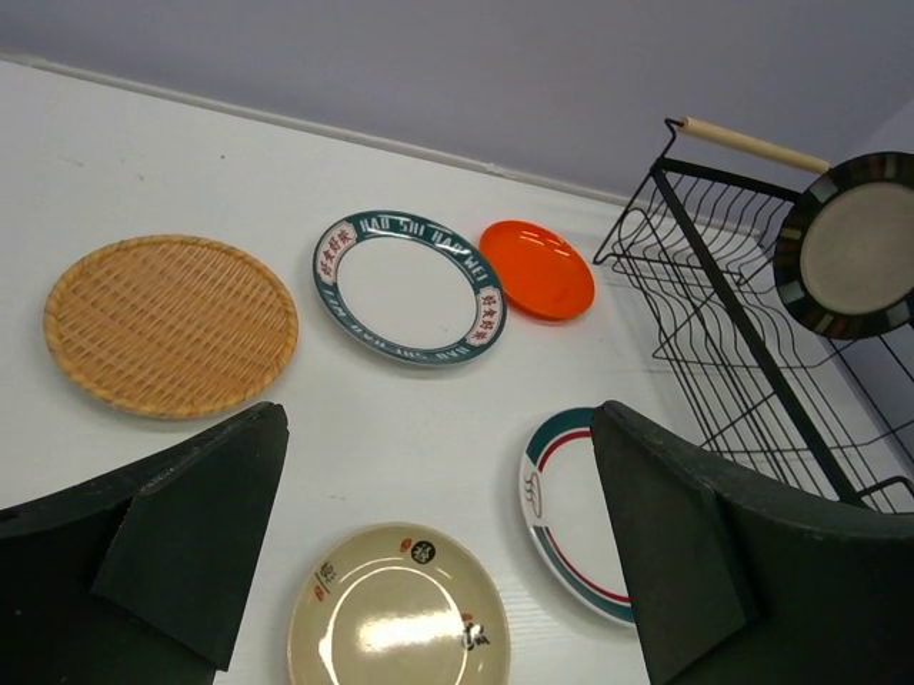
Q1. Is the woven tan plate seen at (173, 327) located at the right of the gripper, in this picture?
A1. No

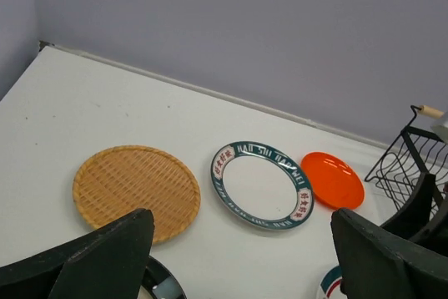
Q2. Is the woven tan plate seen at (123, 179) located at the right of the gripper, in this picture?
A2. No

